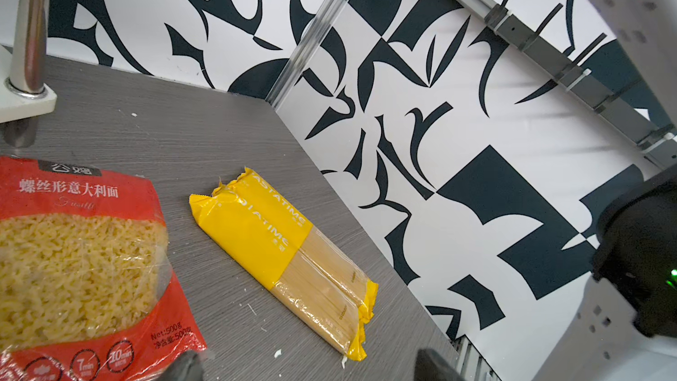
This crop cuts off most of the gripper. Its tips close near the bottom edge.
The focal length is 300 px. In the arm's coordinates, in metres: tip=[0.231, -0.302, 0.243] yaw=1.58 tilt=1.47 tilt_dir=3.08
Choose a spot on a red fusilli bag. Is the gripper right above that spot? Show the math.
Red fusilli bag: pixel (44, 283)
Going straight down, the gripper lands: below the picture
Offset right in the picture ≈ -0.112 m
Offset up in the picture ≈ 0.108 m
Picture right, in the arm's axes = (cos(yaw), sin(yaw)) = (cos(1.58), sin(1.58)) = (-0.009, 1.000)
Picture up, in the arm's axes = (-sin(yaw), cos(yaw)) = (-1.000, -0.009)
Move = offset right × picture right + offset up × picture up = -0.112 × (-0.009, 1.000) + 0.108 × (-1.000, -0.009) = (-0.107, -0.113) m
New position = tip + move = (0.231, -0.302) + (-0.107, -0.113) = (0.124, -0.415) m
Length of the move = √((-0.107)² + (-0.113)²) = 0.156 m
Lined up (within 0.02 m)? 0.156 ≥ 0.02, so no
